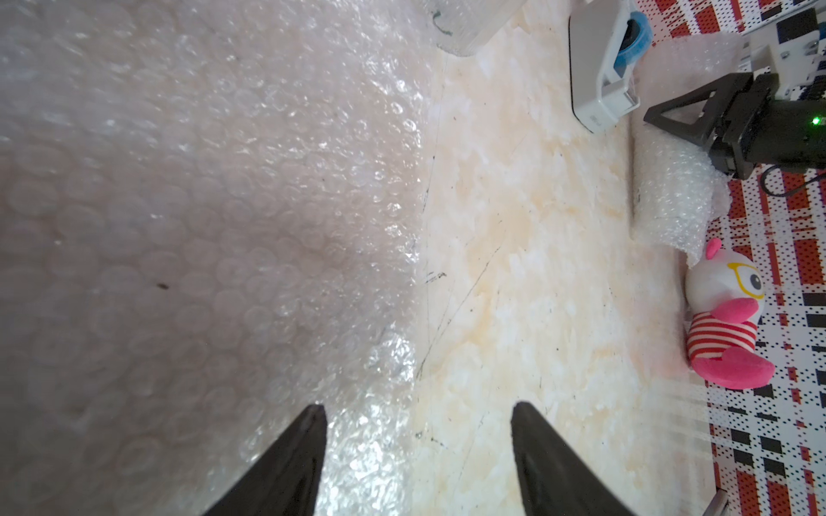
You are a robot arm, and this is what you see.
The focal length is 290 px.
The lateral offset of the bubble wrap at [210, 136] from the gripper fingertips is 2.9 inches left.
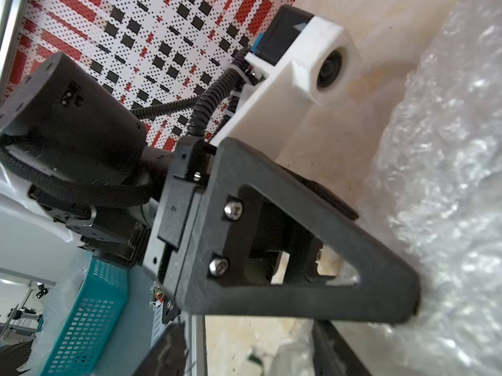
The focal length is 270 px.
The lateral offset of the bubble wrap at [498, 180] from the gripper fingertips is 2.6 inches right.
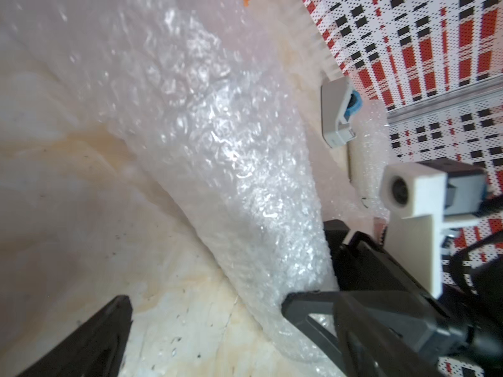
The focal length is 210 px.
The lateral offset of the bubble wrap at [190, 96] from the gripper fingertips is 0.6 inches left.
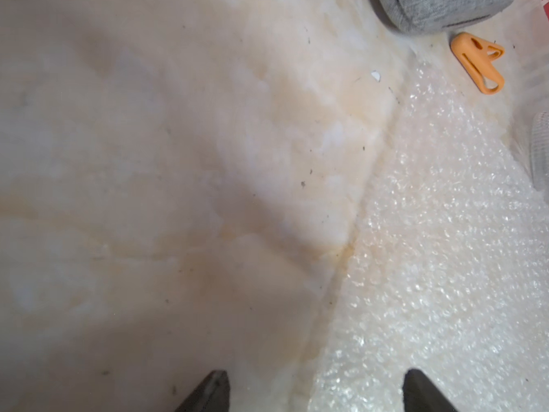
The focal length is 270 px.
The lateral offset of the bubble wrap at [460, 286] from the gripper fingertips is 4.0 inches right.
